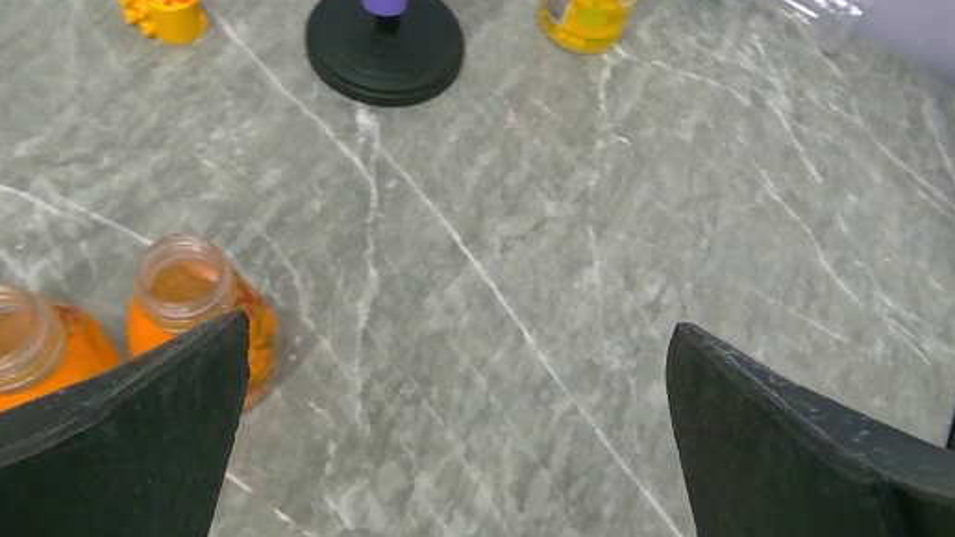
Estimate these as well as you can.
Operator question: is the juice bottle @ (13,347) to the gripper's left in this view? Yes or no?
Yes
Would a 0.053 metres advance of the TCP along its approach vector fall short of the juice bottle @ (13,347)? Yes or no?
Yes
